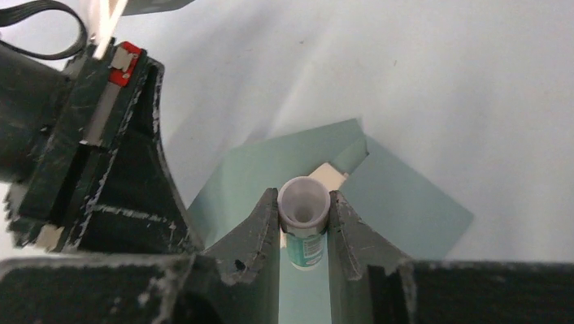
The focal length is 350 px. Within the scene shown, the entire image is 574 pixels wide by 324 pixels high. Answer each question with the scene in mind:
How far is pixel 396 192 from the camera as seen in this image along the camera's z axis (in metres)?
0.27

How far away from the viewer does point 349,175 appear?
281mm

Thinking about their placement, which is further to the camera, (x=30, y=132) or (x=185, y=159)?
(x=185, y=159)

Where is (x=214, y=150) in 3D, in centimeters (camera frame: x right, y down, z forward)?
(-6.1, -1.0, 29.9)

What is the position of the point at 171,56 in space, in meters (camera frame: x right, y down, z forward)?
(-0.121, -0.111, 0.373)

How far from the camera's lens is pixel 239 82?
1.141 feet

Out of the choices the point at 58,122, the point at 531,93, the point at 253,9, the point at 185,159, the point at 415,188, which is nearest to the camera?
the point at 58,122

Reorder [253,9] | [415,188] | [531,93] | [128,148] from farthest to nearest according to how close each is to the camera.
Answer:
1. [253,9]
2. [531,93]
3. [415,188]
4. [128,148]

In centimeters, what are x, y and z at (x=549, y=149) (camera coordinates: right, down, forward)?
(23.0, -1.1, 29.2)

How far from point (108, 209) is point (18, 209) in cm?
4.0

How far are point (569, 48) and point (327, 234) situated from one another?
1.367 feet

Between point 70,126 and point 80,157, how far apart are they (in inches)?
0.61

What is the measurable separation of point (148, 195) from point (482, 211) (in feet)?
0.77

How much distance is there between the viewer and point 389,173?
281 mm

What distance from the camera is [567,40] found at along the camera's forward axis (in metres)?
0.38

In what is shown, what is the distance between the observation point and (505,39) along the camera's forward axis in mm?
384

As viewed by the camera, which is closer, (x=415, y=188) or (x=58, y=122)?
(x=58, y=122)

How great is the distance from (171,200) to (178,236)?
0.02 m

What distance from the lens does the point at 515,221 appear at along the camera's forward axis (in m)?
0.25

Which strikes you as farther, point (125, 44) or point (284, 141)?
point (284, 141)

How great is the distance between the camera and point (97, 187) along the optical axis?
0.527ft

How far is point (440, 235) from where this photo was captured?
9.79 inches

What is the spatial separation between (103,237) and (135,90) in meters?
0.07
